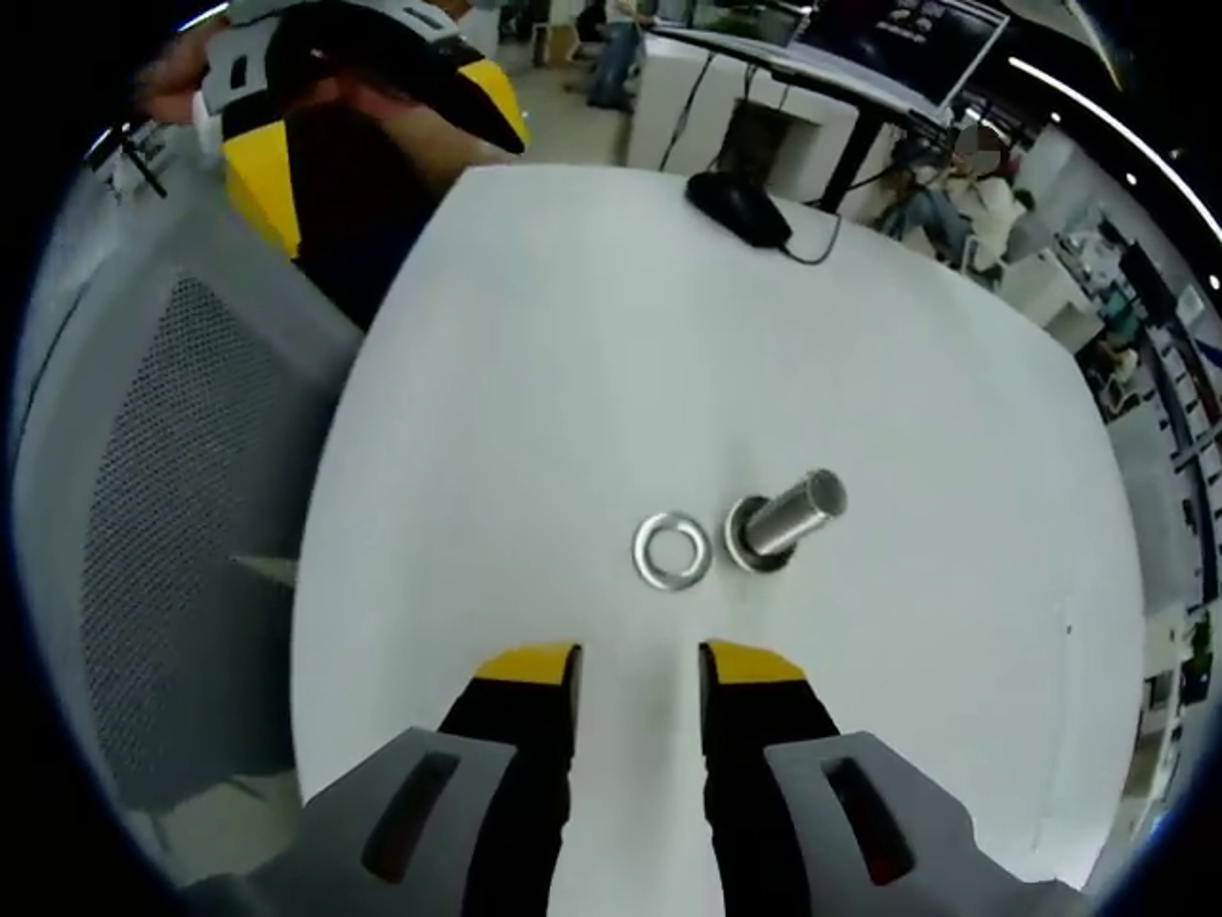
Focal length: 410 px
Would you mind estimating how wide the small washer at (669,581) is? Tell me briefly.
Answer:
Measured across, the small washer at (669,581) comes to 0.035 m.
